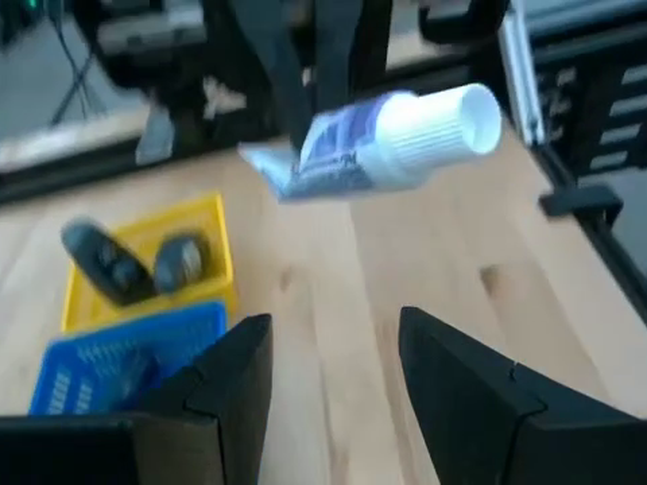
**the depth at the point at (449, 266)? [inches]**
Its depth is about 14.9 in.

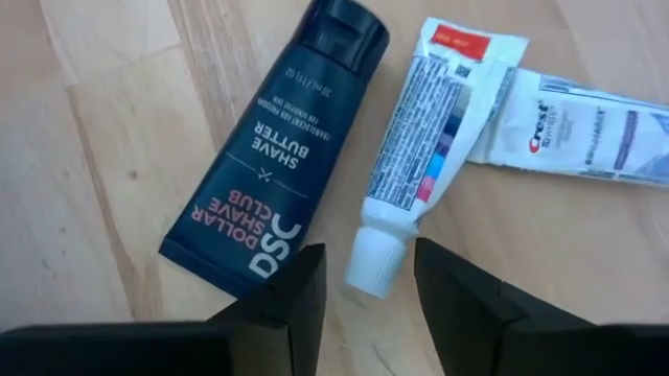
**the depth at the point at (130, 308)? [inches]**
Its depth is about 4.7 in.

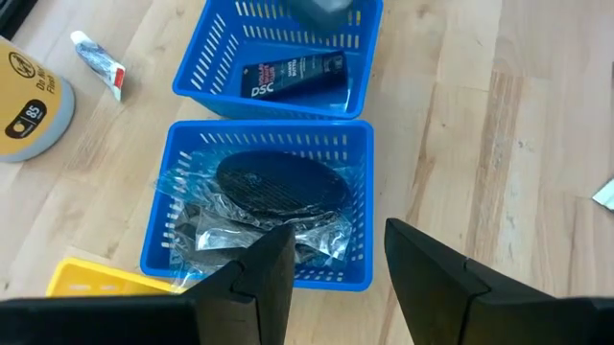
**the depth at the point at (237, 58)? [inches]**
Its depth is about 12.4 in.

